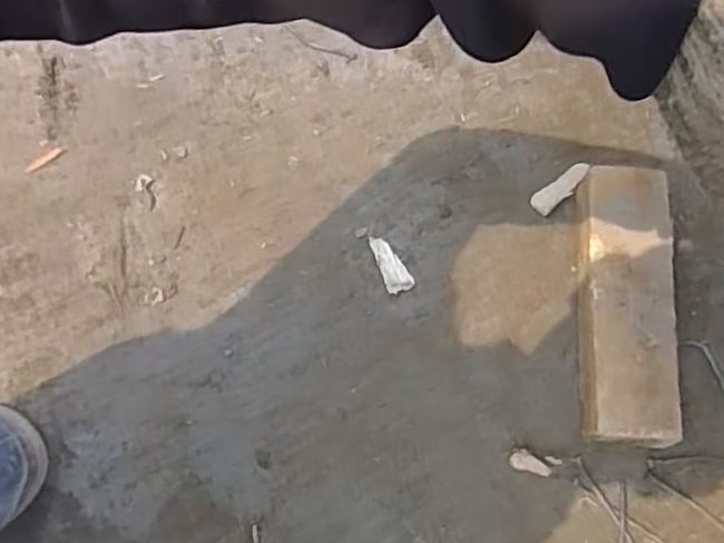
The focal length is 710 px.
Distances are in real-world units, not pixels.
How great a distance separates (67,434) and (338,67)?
372mm

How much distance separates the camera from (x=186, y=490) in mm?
514

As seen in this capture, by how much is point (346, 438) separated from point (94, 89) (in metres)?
0.371

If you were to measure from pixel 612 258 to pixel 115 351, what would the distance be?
38.0cm

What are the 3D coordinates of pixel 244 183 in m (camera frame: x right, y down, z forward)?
(-0.096, -0.072, 0.599)

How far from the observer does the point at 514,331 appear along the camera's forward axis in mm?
548

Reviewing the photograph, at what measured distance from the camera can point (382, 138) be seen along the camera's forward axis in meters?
0.610

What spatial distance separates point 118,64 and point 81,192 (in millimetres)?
122

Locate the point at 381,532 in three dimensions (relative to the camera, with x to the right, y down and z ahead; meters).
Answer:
(0.014, 0.187, 0.499)

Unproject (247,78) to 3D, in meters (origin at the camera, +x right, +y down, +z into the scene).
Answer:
(-0.099, -0.168, 0.636)

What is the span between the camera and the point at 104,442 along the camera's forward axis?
0.527 m

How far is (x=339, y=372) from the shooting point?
1.772ft

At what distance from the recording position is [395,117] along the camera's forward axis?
2.024ft

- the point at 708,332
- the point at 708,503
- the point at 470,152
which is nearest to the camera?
the point at 708,503

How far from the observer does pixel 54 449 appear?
0.523 metres

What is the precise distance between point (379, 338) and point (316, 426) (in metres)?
0.082

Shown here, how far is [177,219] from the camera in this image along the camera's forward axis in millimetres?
591

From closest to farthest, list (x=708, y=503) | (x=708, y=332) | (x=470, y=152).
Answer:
(x=708, y=503) < (x=708, y=332) < (x=470, y=152)

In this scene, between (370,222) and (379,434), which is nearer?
(379,434)

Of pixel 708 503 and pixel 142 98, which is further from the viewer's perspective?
pixel 142 98

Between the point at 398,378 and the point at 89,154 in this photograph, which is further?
the point at 89,154

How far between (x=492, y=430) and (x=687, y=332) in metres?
0.178

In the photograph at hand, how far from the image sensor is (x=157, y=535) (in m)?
0.503
